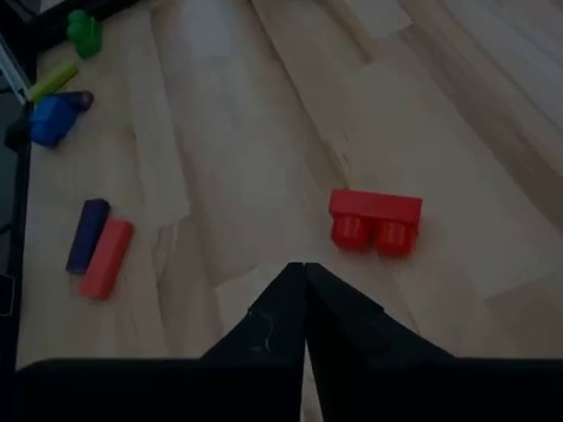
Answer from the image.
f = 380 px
[INFO] excess range of pixel (269, 198) relative to pixel (283, 346): 28 centimeters.
[INFO] pixel (418, 183) z-depth: 31 centimeters.
[INFO] est. distance pixel (112, 137) to pixel (535, 115): 42 centimeters.
[INFO] pixel (167, 162) camera depth: 40 centimeters.
[INFO] more remote of pixel (535, 115) and pixel (112, 137): Pixel (112, 137).
[INFO] pixel (2, 89) distance to camera: 57 centimeters.
[INFO] 3D dist pixel (167, 162) to pixel (283, 346): 37 centimeters.
